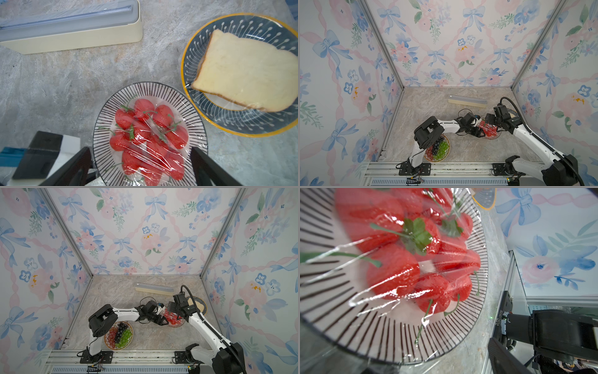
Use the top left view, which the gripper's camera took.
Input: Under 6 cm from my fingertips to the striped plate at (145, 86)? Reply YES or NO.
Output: NO
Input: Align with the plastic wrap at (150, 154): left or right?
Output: That's right.
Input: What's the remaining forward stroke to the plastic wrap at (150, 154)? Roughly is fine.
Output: The plastic wrap at (150, 154): 6 cm.
